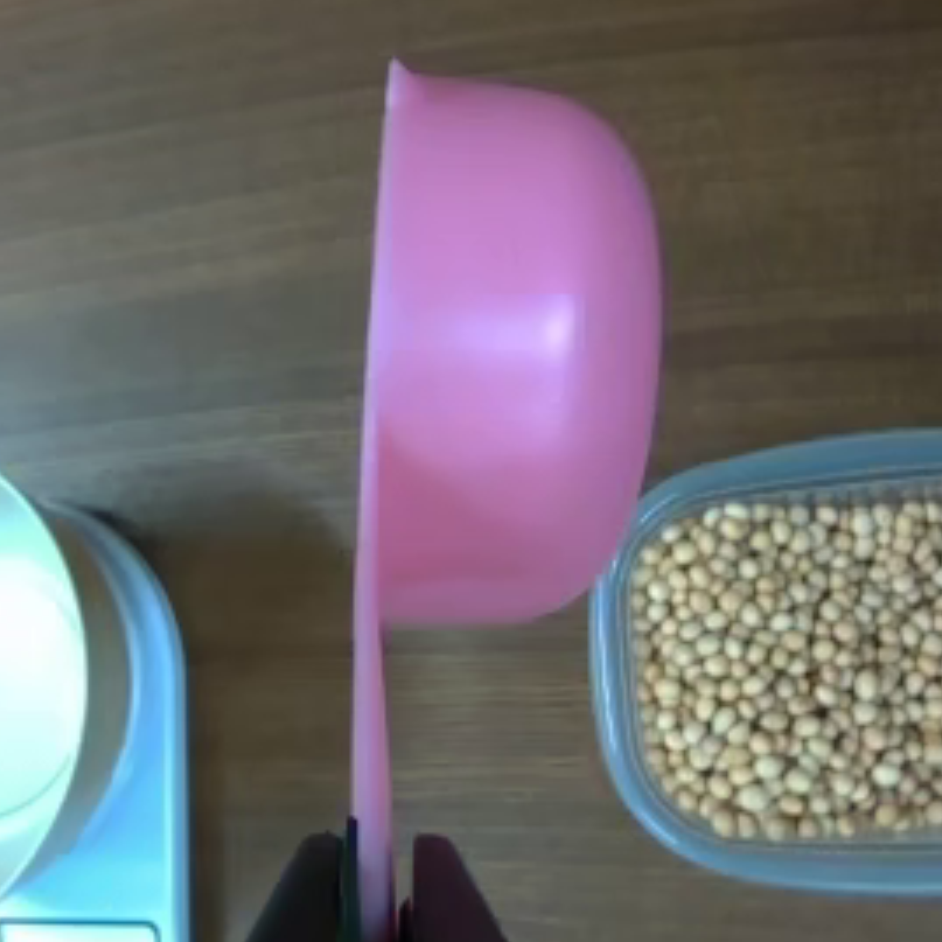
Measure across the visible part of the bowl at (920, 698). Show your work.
Real size ≈ 12.3 cm
Edge pixels: (920, 432), (920, 894)
Apparent size = 894 - 432 = 462 px
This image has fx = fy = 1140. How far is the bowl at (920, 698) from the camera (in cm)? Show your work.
Distance = focal length × real size / apparent size = 1140 × 12.3 / 462 = 30.4 cm
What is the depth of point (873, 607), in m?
0.33
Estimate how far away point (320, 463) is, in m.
0.44
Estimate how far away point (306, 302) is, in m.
0.46
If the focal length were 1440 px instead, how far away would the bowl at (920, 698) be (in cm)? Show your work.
Distance = focal length × real size / apparent size = 1440 × 12.3 / 462 = 38.3 cm
